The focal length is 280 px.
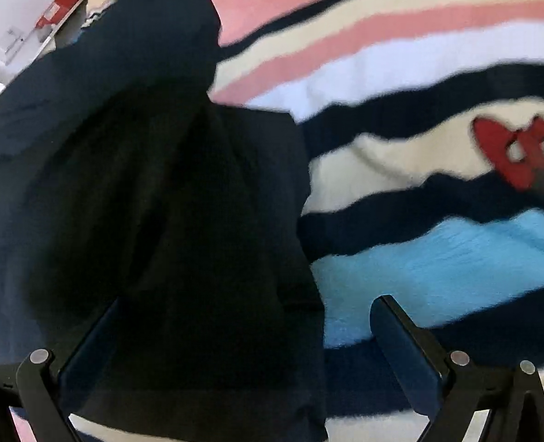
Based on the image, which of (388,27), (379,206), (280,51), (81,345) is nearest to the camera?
(81,345)

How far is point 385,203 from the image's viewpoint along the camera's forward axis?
0.502 ft

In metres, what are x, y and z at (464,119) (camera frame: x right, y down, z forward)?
(0.117, -0.059, 0.135)

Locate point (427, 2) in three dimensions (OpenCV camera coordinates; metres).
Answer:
(0.150, -0.197, 0.175)

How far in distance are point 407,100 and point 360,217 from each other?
0.087 m

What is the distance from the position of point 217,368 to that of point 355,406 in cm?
6.2

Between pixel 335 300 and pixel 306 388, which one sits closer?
pixel 306 388

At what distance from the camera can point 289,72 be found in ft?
0.737

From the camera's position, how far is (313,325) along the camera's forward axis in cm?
12.0

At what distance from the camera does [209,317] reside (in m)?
0.111

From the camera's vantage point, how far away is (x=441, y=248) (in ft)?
0.375

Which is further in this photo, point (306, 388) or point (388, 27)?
point (388, 27)

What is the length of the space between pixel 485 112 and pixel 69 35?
153.8cm

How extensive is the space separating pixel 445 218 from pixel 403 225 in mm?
24

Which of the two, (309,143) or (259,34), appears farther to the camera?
(259,34)

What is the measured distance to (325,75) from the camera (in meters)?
0.204

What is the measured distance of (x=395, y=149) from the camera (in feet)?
0.518

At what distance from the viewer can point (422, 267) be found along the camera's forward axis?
0.385 ft

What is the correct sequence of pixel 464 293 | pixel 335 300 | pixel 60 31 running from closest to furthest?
pixel 464 293 < pixel 335 300 < pixel 60 31

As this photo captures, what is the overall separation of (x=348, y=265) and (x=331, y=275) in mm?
10

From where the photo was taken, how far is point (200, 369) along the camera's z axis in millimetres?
104

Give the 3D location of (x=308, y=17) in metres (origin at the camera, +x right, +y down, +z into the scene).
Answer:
(0.042, -0.209, 0.238)

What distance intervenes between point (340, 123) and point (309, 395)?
16.5 cm
